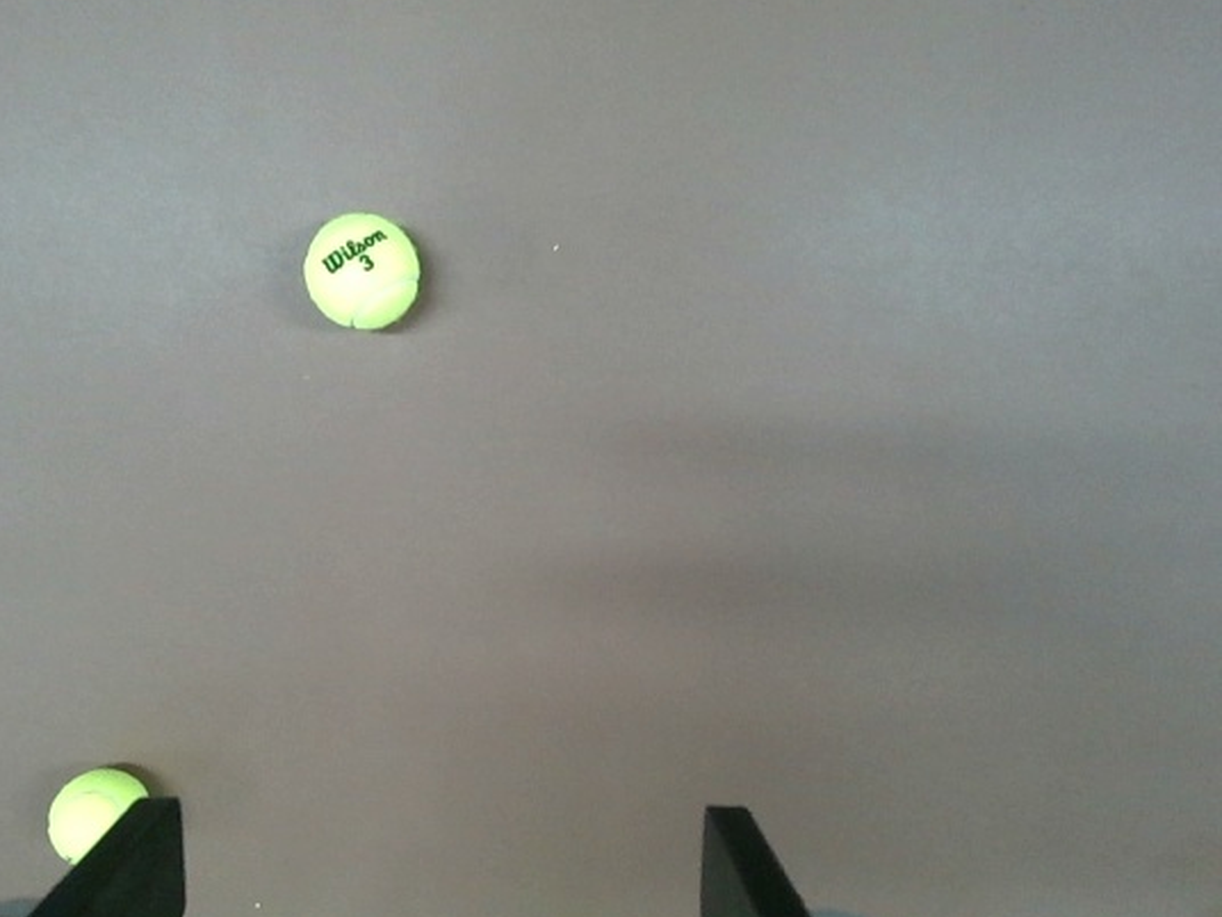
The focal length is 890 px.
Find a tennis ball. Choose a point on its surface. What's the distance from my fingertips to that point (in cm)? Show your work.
Where the fingertips would meet: pixel (444, 855), depth ≈ 16.4 cm
Tennis ball: pixel (363, 272), depth ≈ 51.3 cm
Forward = object depth - fingertip depth = 51.3 - 16.4 = 34.9 cm
Right of the fingertips ≈ -6.9 cm
Down from the fingertips ≈ -20.6 cm
Total distance = √(forward² + right² + down²) = √(34.9² + (-6.9)² + (-20.6)²) = 41.1 cm
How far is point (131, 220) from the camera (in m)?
0.561
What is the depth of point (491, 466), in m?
0.602
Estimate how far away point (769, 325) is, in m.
0.586
